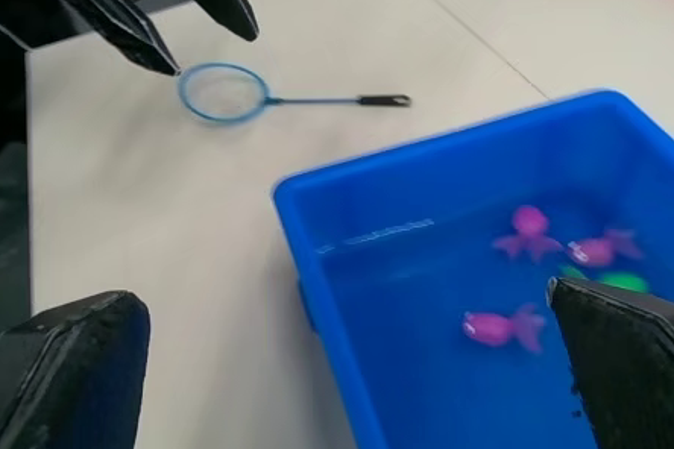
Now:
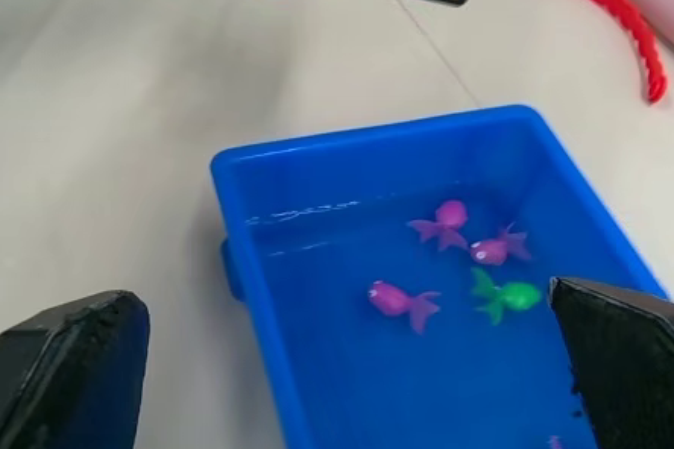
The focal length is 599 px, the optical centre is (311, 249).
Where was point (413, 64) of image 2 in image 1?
[484, 81]
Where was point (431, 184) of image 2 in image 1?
[514, 191]
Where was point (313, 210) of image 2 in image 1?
[386, 232]
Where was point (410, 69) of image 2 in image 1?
[482, 86]
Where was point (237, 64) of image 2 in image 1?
[304, 108]
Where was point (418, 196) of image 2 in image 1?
[501, 207]
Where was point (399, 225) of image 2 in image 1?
[485, 241]
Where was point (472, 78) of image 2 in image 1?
[551, 84]
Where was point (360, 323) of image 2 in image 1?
[451, 349]
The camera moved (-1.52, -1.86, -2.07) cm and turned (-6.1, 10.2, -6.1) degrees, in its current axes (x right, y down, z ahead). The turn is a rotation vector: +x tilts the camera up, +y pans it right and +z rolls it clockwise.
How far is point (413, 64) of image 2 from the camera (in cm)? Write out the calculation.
Match in image 1: (484, 81)
Lens distortion: small
Without the rotation = (484, 81) rotated by (6.1, -10.2, 6.1) degrees = (397, 32)
Shift in y = 32 − 64 = -32 px
Pixels from centre = 32 − 249 = -217 px
Depth = (focal length × move down − pixels from centre × move ahead) / shift = (599 × (-1.86) − (-217) × (-2.07)) / (-32) = (-1114.14 − 449.19) / (-32) = -1563.33 / (-32) = 48.9 cm
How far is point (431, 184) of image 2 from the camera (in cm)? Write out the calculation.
Match in image 1: (514, 191)
Lens distortion: small
Without the rotation = (514, 191) rotated by (6.1, -10.2, 6.1) degrees = (411, 146)
Shift in y = 146 − 184 = -38 px
Pixels from centre = 146 − 249 = -103 px
Depth = (focal length × move down − pixels from centre × move ahead) / shift = (599 × (-1.86) − (-103) × (-2.07)) / (-38) = (-1114.14 − 213.21) / (-38) = -1327.35 / (-38) = 34.9 cm
